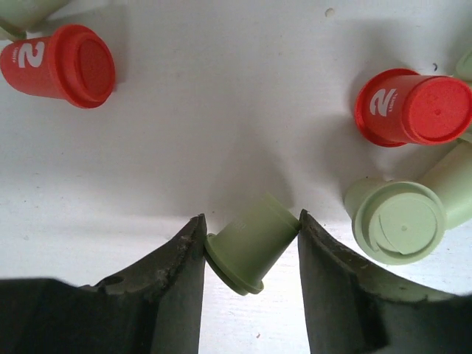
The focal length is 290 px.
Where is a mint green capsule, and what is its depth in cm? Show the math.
Position in the image: (252, 244)
Endpoints: (220, 277), (287, 210)
Size in the image = √((287 - 220)² + (277 - 210)²) = 95 px
Real size ≈ 4.1 cm
Depth = focal length · real size / size in the image = 290 · 4.1 / 95 = 12.5 cm
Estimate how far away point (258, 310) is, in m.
0.170
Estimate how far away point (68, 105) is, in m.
0.153
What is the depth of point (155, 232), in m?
0.164
